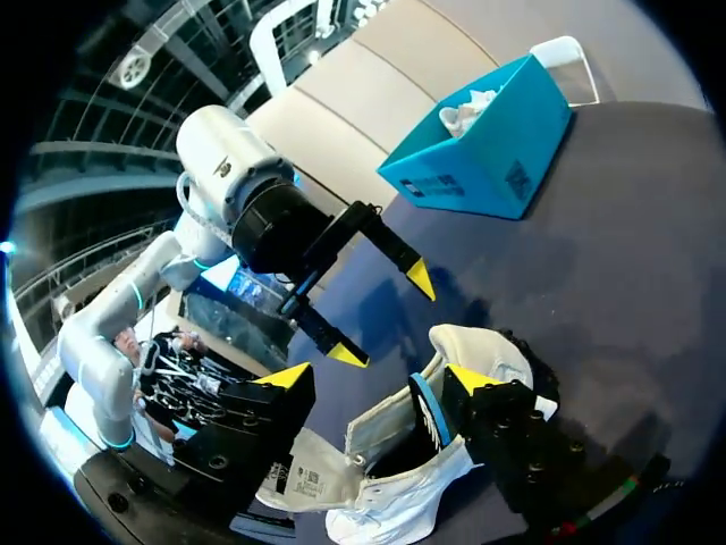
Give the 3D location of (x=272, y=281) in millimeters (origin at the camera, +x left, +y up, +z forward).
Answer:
(971, -17, 2030)

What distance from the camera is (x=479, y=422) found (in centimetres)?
6.3

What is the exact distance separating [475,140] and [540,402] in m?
0.271

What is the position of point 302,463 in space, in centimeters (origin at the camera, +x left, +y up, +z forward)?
(5.8, -13.9, 13.4)

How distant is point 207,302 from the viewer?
76.51 inches

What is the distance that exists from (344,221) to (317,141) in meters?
1.878

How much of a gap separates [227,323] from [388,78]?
2.908 meters

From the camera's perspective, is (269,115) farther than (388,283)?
Yes

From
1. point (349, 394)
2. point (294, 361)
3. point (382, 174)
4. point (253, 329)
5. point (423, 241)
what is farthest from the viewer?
point (253, 329)

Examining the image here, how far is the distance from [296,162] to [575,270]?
1857 millimetres

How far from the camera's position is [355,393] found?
0.368 metres

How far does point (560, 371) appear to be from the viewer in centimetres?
14.9

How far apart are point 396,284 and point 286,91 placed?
214.0cm

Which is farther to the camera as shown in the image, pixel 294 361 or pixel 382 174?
pixel 294 361

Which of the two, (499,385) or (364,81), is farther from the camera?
(364,81)

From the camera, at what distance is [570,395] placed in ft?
0.428

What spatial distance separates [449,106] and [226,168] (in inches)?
23.06

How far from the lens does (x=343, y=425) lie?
34.2 centimetres

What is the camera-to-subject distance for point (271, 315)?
2.120m

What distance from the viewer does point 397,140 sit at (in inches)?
77.25

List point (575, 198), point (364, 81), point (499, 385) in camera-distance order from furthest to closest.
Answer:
point (364, 81) → point (575, 198) → point (499, 385)

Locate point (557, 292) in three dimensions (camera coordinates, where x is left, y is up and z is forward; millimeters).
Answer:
(-178, -13, 191)

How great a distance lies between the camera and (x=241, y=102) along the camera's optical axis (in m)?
3.510
